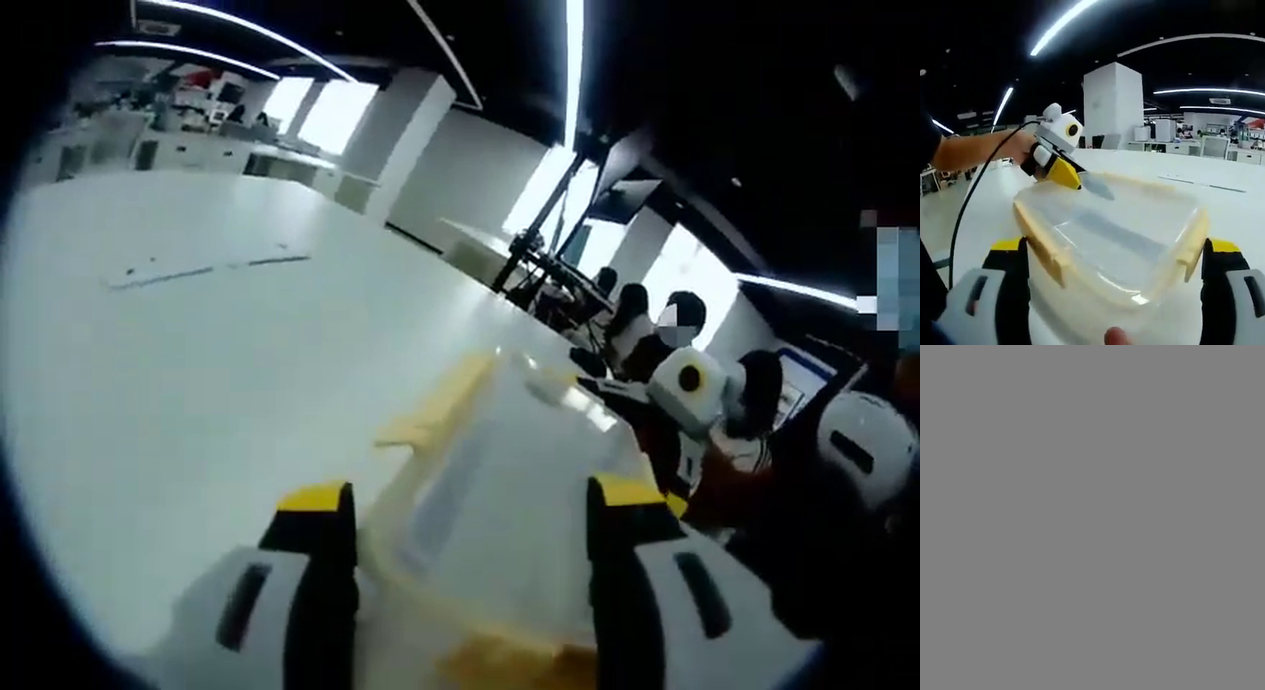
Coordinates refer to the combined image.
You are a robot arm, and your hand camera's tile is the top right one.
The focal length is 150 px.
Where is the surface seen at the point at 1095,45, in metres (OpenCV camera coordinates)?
(-0.053, -2.466, 2.188)

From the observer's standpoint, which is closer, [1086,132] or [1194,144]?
[1194,144]

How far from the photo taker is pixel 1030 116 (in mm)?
5663

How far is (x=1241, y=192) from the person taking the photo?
0.851 ft

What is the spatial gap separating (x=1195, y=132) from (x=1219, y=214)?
20.642 feet

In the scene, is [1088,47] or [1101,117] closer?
[1088,47]

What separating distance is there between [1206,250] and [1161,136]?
8.683 ft

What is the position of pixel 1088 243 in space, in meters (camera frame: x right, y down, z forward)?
(-0.008, 0.095, 0.189)

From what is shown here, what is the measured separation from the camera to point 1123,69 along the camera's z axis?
9.417ft

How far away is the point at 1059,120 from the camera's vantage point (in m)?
0.262

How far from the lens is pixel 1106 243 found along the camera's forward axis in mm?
185

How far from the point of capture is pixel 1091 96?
339.2 centimetres

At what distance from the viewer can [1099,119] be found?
329.7cm

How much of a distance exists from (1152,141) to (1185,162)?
203.6 centimetres

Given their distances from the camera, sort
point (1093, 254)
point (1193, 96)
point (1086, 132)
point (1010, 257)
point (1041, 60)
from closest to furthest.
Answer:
point (1010, 257) < point (1093, 254) < point (1041, 60) < point (1086, 132) < point (1193, 96)

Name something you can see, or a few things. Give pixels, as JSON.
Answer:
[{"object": "clear storage box", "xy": [1113, 244]}, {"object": "lid", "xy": [1120, 216]}]

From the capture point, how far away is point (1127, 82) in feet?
9.844

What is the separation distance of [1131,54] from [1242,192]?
3.431 m
